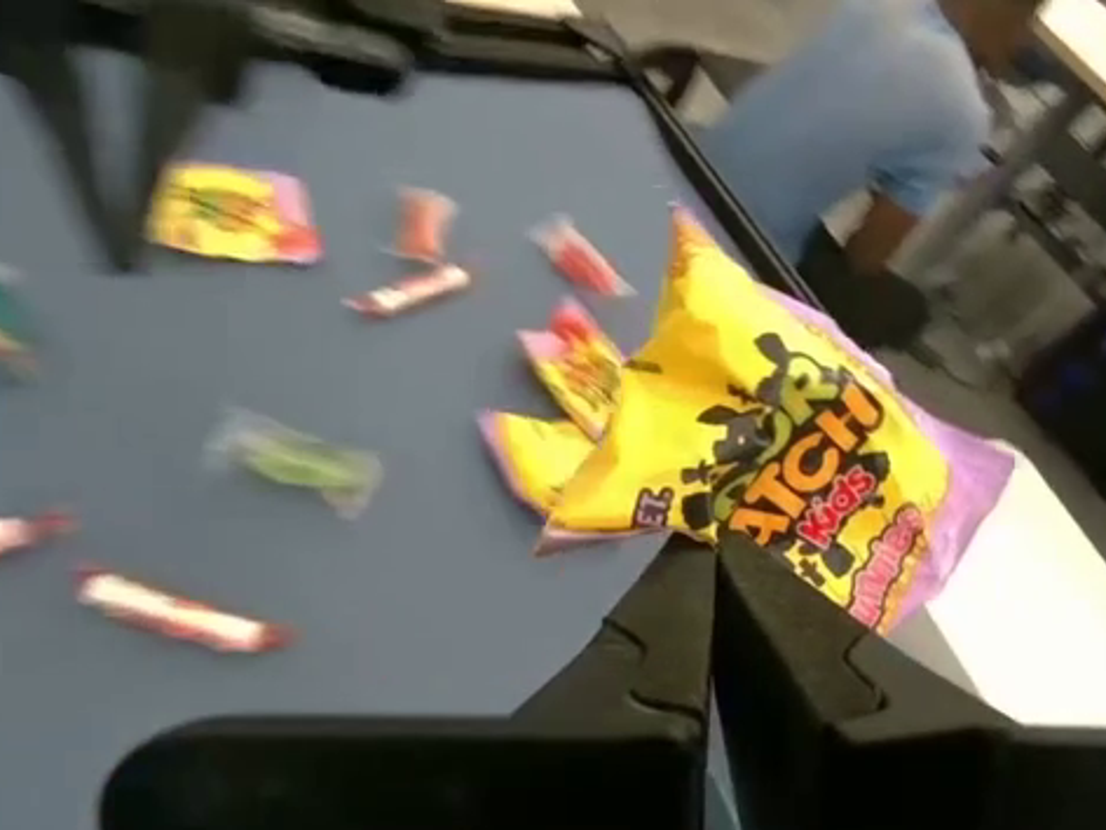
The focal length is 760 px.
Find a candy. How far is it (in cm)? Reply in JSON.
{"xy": [174, 617], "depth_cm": 29.3}
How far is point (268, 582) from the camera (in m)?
0.323
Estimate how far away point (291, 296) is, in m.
0.411
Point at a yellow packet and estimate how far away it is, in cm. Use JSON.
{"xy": [575, 355], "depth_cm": 45.9}
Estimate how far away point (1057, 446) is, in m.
2.381
